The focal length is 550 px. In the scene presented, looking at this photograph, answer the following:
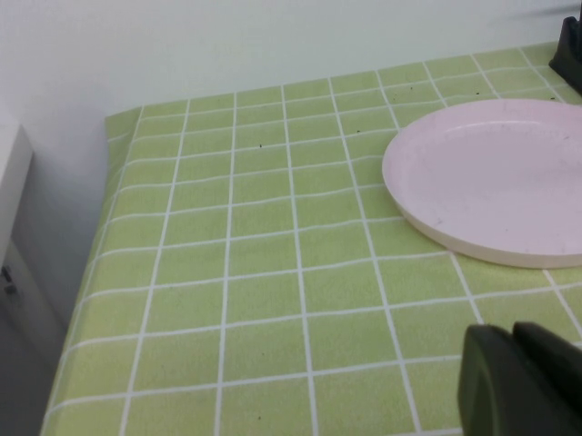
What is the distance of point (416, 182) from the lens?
1.479 ft

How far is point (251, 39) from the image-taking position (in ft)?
1.924

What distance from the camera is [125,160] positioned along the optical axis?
1.800 feet

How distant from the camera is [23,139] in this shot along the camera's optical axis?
62.5 cm

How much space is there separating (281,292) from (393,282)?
0.255 ft

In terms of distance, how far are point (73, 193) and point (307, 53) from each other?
337mm

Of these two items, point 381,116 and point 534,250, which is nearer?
point 534,250

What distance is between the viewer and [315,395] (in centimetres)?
31.9

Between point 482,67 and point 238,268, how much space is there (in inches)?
14.63

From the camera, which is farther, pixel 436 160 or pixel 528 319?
pixel 436 160

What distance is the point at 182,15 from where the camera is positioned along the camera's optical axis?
56.4cm

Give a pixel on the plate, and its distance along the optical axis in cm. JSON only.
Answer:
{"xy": [496, 177], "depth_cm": 44.5}

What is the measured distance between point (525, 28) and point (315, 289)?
42.0 cm

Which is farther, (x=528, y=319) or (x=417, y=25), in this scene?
(x=417, y=25)

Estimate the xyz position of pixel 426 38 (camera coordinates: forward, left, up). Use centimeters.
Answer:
(60.3, -15.2, 20.4)

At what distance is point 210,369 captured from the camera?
342 millimetres

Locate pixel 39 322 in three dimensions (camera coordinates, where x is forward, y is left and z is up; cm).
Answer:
(73.1, 32.7, -12.9)

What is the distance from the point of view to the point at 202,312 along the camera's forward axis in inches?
14.97
